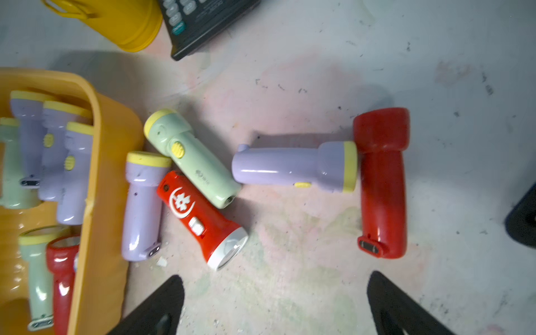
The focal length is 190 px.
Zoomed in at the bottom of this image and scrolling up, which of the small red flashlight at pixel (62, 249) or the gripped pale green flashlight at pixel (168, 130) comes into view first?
The small red flashlight.
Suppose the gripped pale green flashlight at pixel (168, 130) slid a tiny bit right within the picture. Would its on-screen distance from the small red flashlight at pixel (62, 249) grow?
Yes.
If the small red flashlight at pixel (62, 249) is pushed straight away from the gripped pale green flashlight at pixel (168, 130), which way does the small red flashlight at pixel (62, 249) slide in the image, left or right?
Left.
